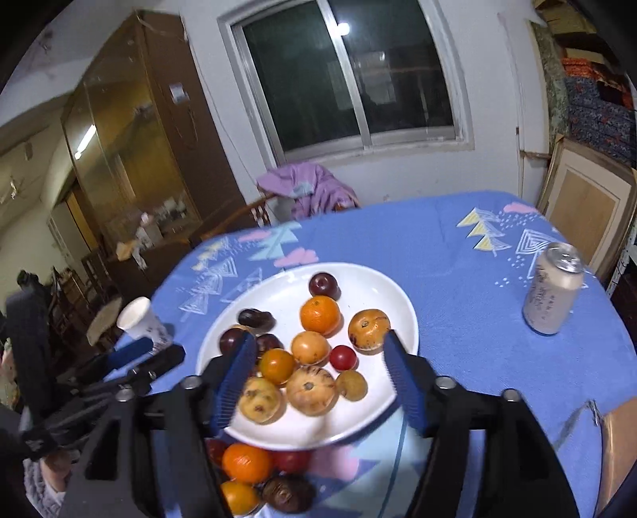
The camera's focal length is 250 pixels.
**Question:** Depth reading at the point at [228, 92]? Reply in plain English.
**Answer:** I'd say 105 centimeters.

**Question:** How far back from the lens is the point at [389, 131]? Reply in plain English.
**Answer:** Close to 116 centimeters.

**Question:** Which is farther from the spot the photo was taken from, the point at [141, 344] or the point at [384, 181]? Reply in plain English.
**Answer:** The point at [384, 181], by depth.

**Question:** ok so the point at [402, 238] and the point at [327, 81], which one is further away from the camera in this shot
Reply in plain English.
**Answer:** The point at [327, 81] is deeper.

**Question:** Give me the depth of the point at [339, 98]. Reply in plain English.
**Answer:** The point at [339, 98] sits about 112 centimeters away.

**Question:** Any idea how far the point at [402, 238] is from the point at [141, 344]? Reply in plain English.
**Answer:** Somewhere around 41 centimeters.

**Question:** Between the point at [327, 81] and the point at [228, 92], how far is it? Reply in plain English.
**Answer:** Close to 56 centimeters.

